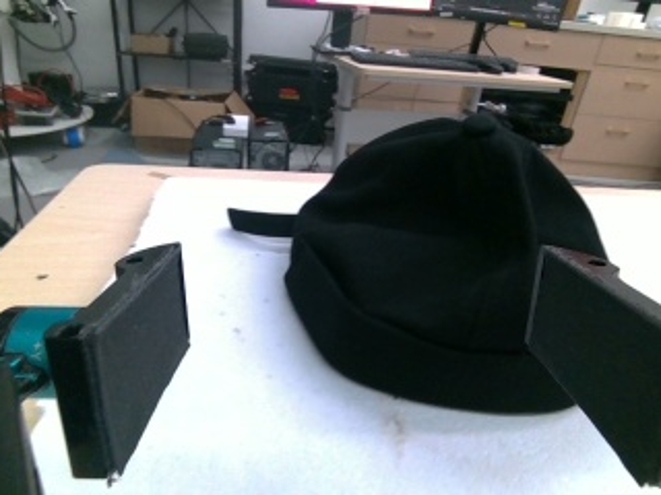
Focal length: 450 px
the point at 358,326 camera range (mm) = 202
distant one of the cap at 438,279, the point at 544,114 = point at 544,114
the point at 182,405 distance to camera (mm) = 187
